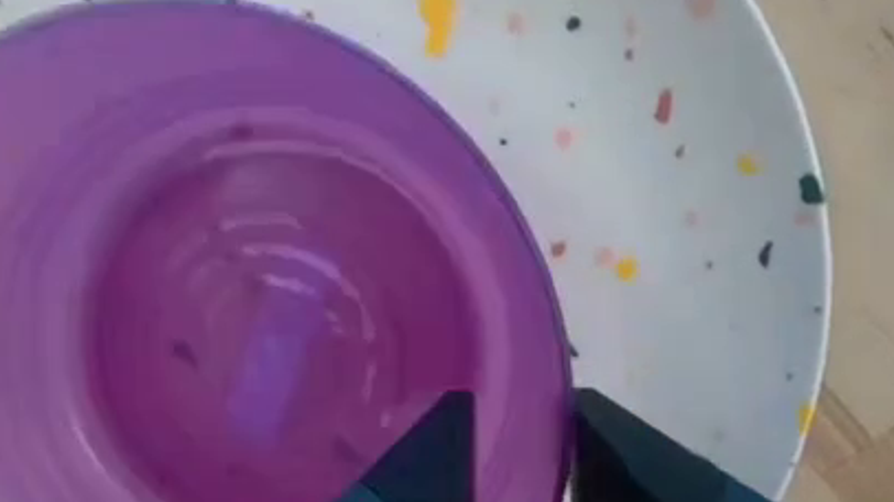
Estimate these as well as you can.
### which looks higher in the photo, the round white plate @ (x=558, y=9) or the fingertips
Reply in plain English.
In the photo, the round white plate @ (x=558, y=9) appears higher than the fingertips.

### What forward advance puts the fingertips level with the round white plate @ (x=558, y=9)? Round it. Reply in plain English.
In the pointing direction, the distance still to close between the jaws and the round white plate @ (x=558, y=9) is 2 in.

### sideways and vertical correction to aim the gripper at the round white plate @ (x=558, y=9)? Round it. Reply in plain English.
In the plane at right angles to the fingers, the tool must move to align with the round white plate @ (x=558, y=9) by 0 in right and 2 in up.

